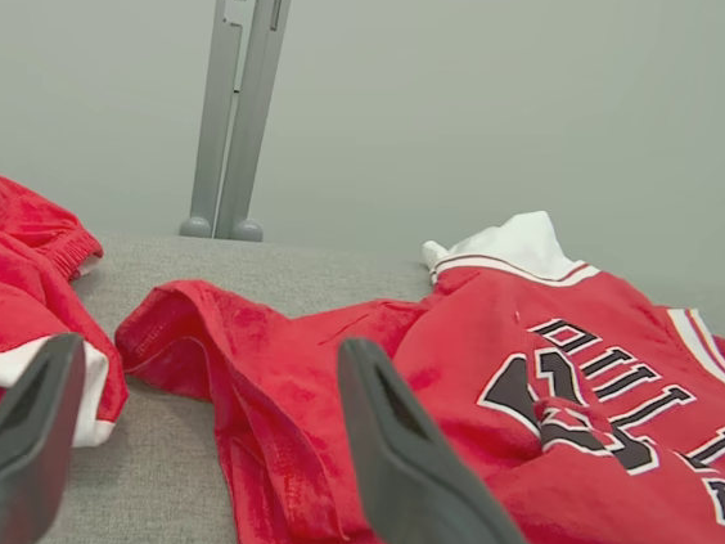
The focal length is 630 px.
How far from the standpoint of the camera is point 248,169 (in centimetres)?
76.9

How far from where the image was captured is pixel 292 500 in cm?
21.5

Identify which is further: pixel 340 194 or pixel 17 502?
pixel 340 194

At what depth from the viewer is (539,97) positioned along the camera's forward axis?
2.811 feet

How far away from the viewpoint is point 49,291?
0.240m

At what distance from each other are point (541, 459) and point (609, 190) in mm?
776

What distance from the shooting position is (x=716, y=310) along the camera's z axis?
568 millimetres

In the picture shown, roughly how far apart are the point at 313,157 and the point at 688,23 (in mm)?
469

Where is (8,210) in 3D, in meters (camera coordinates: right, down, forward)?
(-0.202, -0.038, 0.332)

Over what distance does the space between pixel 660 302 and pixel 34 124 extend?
2.045 feet

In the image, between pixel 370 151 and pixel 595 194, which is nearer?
pixel 370 151

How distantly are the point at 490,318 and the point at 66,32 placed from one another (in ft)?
1.755

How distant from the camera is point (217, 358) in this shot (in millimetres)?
233

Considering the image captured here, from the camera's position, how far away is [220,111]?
0.725 metres

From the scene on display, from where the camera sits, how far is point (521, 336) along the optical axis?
352 millimetres

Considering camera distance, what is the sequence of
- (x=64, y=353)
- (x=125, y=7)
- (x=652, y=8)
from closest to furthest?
(x=64, y=353)
(x=125, y=7)
(x=652, y=8)

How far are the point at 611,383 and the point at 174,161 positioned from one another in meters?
0.537

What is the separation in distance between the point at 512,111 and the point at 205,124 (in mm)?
378

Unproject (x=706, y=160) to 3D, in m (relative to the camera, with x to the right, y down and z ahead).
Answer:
(0.450, -0.147, 0.992)

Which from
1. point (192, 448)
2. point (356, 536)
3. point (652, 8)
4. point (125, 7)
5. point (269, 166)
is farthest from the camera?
point (652, 8)

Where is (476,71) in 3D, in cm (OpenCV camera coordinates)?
(12.7, -23.3, 81.2)

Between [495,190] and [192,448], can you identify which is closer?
[192,448]

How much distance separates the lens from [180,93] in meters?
0.699
